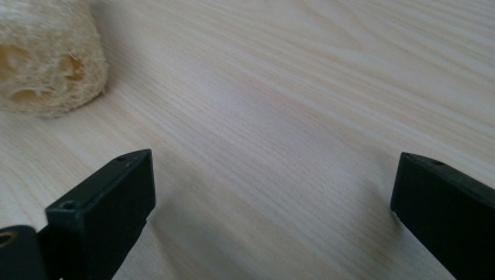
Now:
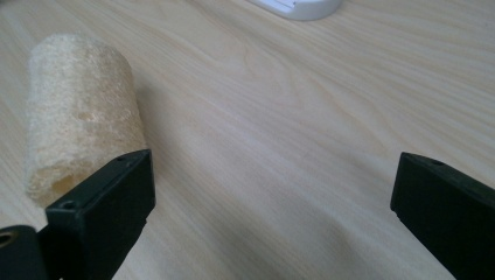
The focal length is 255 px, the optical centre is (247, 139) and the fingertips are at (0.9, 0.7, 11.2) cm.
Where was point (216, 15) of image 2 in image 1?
out of view
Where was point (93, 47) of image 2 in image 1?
out of view
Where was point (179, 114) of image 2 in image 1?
[139, 24]
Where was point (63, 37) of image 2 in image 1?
out of view
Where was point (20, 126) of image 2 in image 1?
out of view
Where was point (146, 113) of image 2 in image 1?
[102, 25]
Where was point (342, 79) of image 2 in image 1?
out of view
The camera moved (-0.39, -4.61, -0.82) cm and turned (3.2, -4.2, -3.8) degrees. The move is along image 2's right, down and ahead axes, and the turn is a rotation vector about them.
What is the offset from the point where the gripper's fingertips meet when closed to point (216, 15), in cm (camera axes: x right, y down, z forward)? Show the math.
In image 1: out of view, so can't triangulate
Depth ≈ 21.4 cm
Right of the camera = (x - centre x) * depth / focal length = (216 - 247) * 21.4 / 255 = -2.6 cm
Down from the camera = (y - centre y) * depth / focal length = (15 - 139) * 21.4 / 255 = -10.4 cm
Offset = (right, down, depth) - fingertips = (-2.6, -10.4, 21.4) - (0.9, 0.7, 11.2) = (-3.5, -11.1, 10.2) cm
Would closing now pinch that exact spot? no
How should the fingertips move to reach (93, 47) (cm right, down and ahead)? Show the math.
In image 1: out of view, so can't triangulate
Depth ≈ 13.4 cm
Right of the camera = (x - centre x) * depth / focal length = (93 - 247) * 13.4 / 255 = -8.1 cm
Down from the camera = (y - centre y) * depth / focal length = (47 - 139) * 13.4 / 255 = -4.8 cm
Offset = (right, down, depth) - fingertips = (-8.1, -4.8, 13.4) - (0.9, 0.7, 11.2) = (-9.0, -5.5, 2.2) cm
Would closing now pinch that exact spot? no
